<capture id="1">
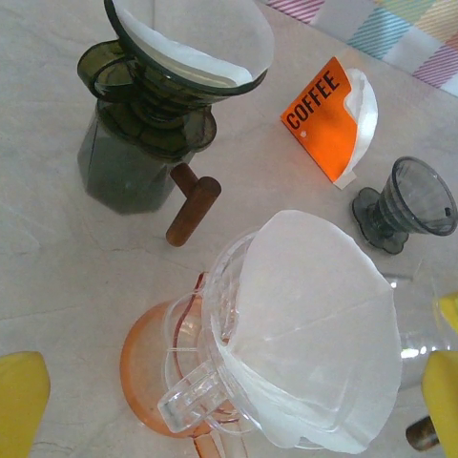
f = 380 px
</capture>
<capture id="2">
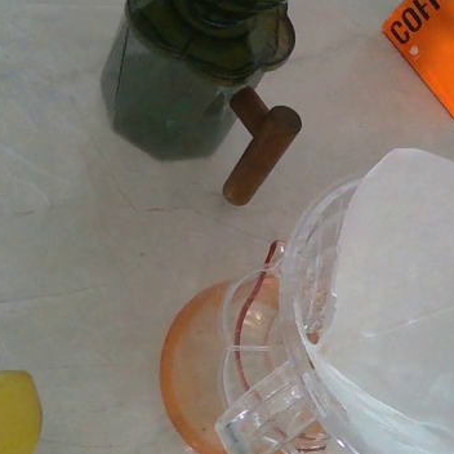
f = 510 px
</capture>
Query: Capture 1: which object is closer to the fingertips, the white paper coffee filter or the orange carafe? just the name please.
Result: The white paper coffee filter.
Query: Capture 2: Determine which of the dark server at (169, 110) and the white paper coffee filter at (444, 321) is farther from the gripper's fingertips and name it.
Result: The dark server.
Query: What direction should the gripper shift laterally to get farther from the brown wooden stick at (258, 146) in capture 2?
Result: Right.
